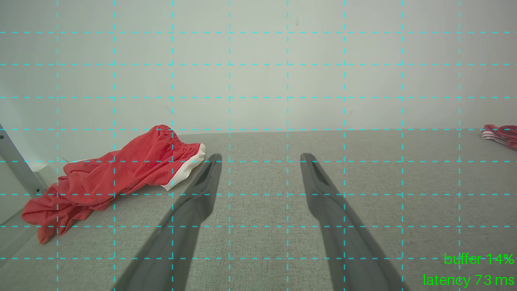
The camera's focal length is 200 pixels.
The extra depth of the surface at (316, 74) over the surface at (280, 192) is 29.0 cm.
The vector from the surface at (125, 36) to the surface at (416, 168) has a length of 76.1 cm.
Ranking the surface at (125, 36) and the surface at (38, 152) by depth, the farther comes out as the surface at (38, 152).
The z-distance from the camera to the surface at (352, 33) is 51.5 cm.
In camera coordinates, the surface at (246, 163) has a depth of 34.4 cm.
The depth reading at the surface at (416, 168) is 30.8 cm.
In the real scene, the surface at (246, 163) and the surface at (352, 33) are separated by 47.7 cm, point to point.
